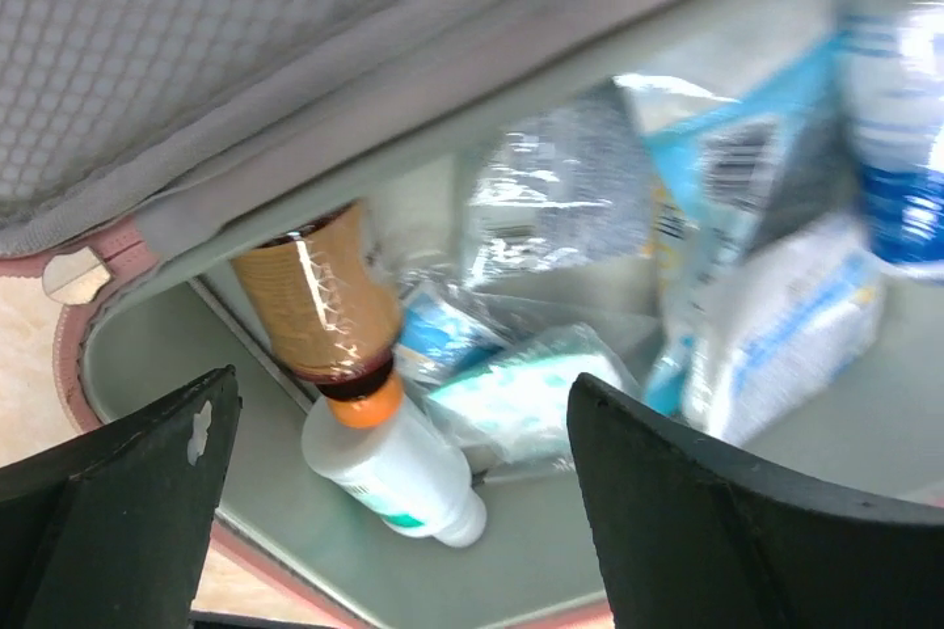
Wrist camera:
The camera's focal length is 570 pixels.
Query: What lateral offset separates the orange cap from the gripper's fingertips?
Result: 1.4cm left.
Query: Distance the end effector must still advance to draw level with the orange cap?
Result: 2.0cm.
